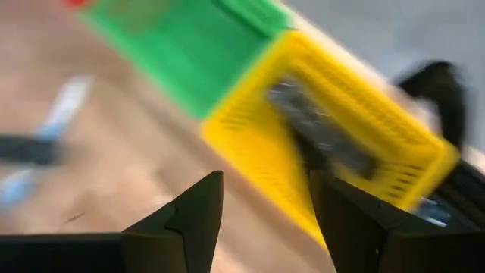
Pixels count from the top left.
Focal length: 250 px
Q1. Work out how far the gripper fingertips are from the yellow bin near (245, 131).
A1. About 0.137 metres.

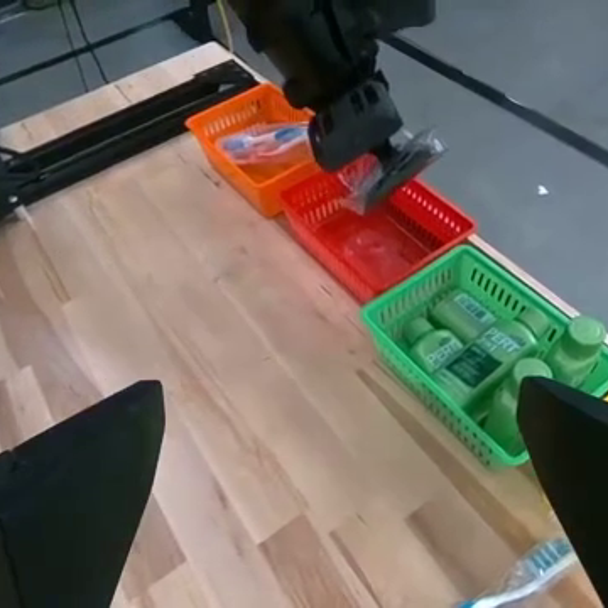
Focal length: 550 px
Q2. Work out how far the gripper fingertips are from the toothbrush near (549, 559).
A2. About 0.300 metres.

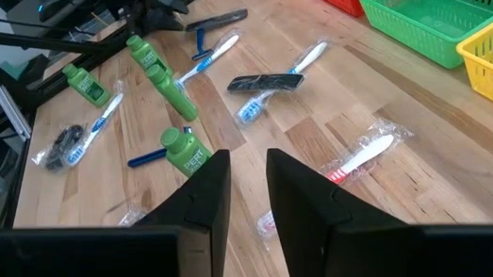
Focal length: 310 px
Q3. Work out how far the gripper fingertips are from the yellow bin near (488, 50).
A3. About 0.298 metres.

